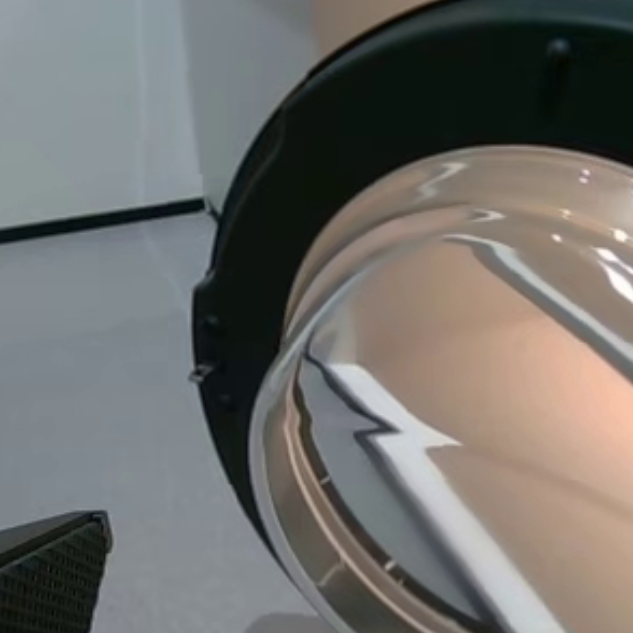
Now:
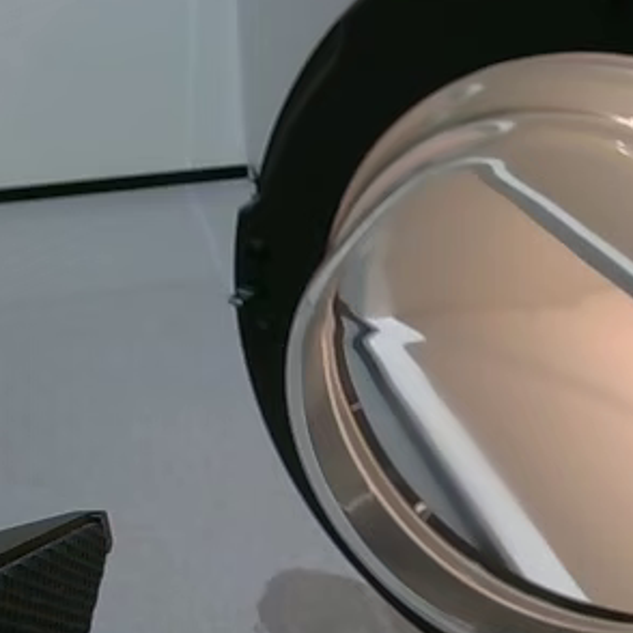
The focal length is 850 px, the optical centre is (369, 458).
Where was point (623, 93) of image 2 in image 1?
[556, 184]
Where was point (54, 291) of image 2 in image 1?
[16, 342]
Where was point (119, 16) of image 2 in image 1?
[64, 60]
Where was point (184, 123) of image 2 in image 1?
[136, 162]
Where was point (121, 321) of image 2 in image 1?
[85, 369]
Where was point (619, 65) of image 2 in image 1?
[552, 157]
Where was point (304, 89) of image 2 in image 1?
[251, 176]
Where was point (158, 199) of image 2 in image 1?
[114, 239]
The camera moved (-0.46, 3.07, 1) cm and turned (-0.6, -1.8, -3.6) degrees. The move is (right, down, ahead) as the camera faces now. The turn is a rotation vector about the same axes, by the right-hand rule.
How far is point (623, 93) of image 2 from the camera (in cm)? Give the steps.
Same point in image 1: (556, 184)
Lens distortion: small
Without the rotation = (556, 184) rotated by (0.6, 1.8, 3.6) degrees = (602, 185)
Shift in y = 185 − 93 = 92 px
Pixels from centre = 185 − 458 = -273 px
Depth = (focal length × move down − pixels from centre × move ahead) ÷ shift = (850 × 3.07 − (-273) × 1) ÷ 92 = (2609.5 − (-273)) ÷ 92 = 2882.5 ÷ 92 = 31.3 cm
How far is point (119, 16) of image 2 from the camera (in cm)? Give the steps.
Same point in image 1: (64, 60)
Lens distortion: too large to triangulate
Depth by eye ≈ 153.9 cm
